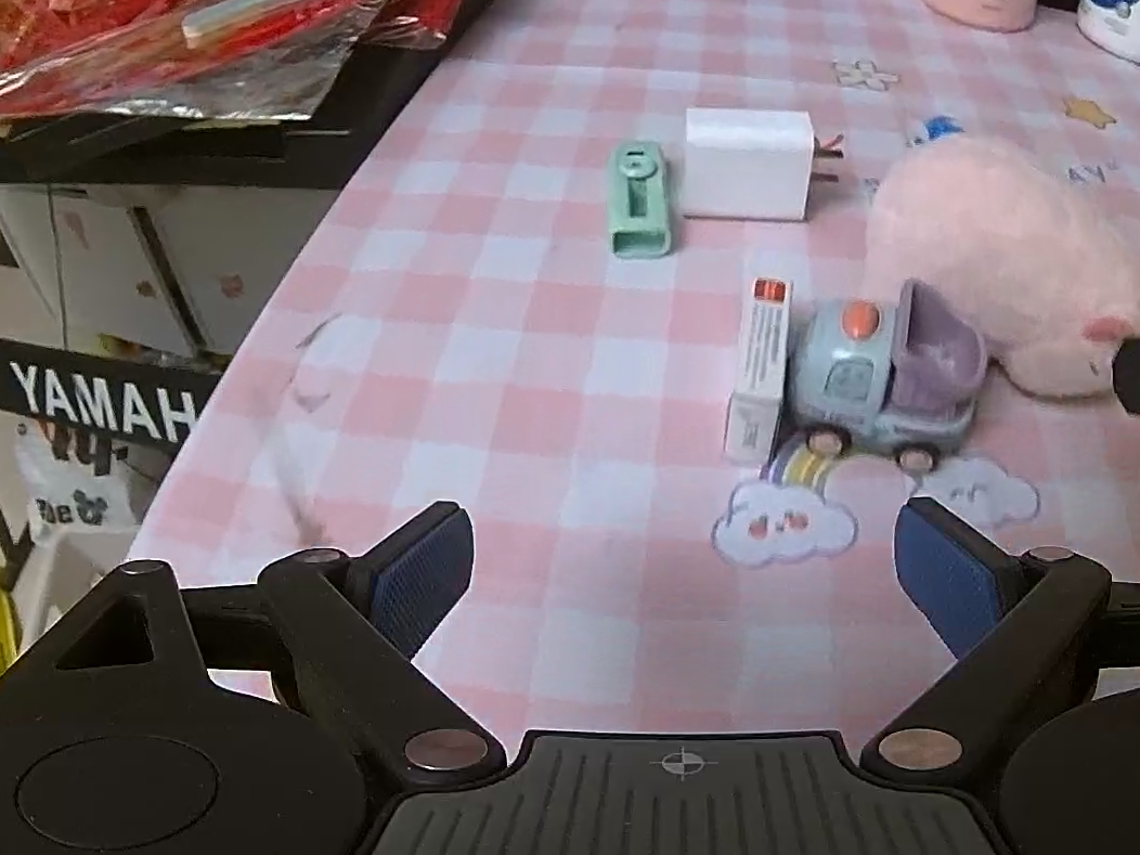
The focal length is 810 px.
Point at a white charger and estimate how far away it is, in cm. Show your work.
Location: (747, 158)
Edge pixels: (684, 162), (812, 166)
Size in the image = √((812 − 684)² + (166 − 162)²) = 128 px
Real size ≈ 5.2 cm
Depth = focal length × real size / size in the image = 810 × 5.2 / 128 = 32.9 cm
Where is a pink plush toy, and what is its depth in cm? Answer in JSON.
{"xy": [1018, 251], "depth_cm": 24.3}
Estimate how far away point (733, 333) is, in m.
0.297
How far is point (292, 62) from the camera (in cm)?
33.5
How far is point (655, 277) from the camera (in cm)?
31.7
